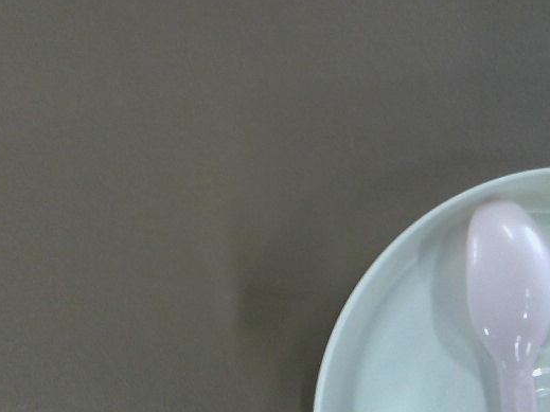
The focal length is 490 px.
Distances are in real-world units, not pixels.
[INFO] est. distance the spot at x=22, y=302 to the spot at x=497, y=173: 166mm
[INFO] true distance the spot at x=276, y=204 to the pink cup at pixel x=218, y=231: not found
